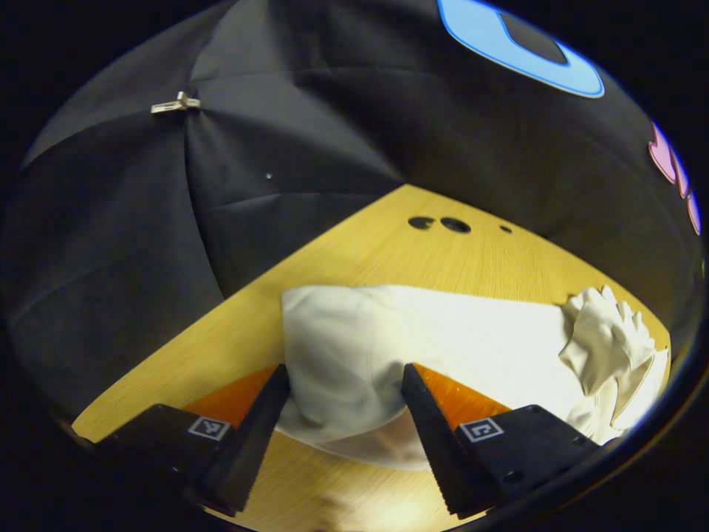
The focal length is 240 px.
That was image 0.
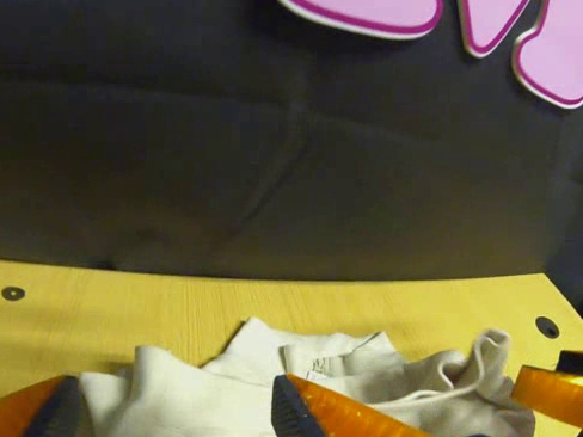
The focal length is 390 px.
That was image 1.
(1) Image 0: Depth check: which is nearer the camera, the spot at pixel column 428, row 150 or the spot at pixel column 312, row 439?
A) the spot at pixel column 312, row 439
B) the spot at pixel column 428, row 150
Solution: A
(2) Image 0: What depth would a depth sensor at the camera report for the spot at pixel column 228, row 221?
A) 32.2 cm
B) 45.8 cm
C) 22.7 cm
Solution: B
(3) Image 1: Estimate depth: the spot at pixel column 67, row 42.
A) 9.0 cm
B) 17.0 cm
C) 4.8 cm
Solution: B
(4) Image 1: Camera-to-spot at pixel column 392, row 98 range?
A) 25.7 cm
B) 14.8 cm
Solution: A
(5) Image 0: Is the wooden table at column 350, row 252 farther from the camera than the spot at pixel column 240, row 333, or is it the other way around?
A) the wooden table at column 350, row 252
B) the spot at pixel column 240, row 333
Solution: A
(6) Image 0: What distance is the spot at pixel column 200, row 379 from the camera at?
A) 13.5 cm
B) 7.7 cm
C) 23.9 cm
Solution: A
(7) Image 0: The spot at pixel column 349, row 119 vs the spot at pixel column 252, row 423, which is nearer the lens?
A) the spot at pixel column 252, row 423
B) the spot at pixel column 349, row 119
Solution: A
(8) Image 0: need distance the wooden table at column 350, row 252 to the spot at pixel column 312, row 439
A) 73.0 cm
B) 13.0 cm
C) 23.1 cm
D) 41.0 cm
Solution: C
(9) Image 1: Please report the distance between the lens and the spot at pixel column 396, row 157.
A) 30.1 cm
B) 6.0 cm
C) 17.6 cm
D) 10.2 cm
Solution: A
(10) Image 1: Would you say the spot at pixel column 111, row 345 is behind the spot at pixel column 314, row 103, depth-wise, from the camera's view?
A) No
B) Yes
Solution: B
